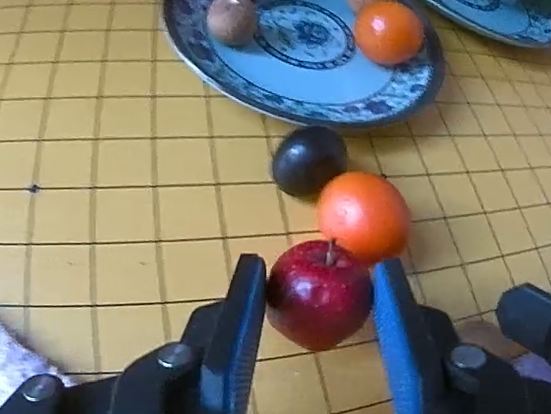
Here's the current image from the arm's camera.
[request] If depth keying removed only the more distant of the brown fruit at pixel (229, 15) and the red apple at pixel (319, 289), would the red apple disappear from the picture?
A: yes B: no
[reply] B
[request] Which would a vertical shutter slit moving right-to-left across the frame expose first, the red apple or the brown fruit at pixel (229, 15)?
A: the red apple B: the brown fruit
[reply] A
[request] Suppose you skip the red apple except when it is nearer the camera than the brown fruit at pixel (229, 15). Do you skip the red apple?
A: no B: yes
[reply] A
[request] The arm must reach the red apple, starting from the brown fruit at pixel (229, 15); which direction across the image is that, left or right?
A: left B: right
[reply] B
